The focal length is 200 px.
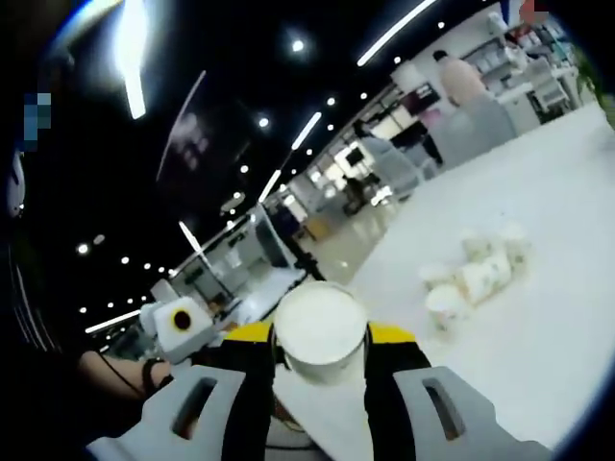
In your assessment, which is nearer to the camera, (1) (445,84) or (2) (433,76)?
(1) (445,84)

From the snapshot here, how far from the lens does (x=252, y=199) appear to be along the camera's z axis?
18.345ft

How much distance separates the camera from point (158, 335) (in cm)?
15.3

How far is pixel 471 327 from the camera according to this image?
0.227 m

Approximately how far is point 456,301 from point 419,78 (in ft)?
17.850

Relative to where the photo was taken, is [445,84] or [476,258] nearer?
[476,258]

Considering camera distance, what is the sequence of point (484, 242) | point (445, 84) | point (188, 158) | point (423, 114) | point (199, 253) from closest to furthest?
point (484, 242) < point (188, 158) < point (445, 84) < point (423, 114) < point (199, 253)

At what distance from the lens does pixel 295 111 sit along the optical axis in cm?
363.8

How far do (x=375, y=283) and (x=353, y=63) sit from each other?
13.989 feet

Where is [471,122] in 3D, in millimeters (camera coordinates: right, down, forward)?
(753, -551, 678)

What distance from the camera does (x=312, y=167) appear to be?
5597 mm

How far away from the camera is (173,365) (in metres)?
0.153

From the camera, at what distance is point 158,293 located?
178.56 inches

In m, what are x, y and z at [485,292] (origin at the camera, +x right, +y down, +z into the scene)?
(0.262, 0.091, 0.230)

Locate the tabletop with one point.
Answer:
(567, 269)

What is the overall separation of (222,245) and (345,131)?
16.203ft

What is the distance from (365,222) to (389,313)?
13.442ft

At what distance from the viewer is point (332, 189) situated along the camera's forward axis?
5656 millimetres
